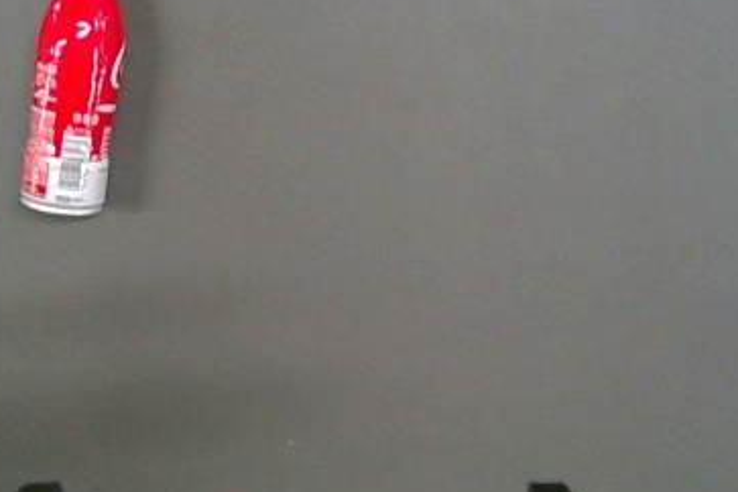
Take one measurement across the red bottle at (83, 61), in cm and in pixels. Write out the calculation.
Actual size ≈ 4.9 cm
Opposite edges: (38, 56), (120, 65)
Size in the image = √((120 − 38)² + (65 − 56)²) = 82 px
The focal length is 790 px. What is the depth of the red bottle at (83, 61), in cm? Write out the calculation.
Depth = focal length × actual size ÷ size in the image = 790 × 4.9 ÷ 82 = 47.2 cm
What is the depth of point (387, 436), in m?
0.59
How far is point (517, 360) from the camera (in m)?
0.58
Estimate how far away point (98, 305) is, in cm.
55.8
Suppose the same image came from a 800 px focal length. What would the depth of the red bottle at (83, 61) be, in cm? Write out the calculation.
Depth = focal length × actual size ÷ size in the image = 800 × 4.9 ÷ 82 = 47.8 cm
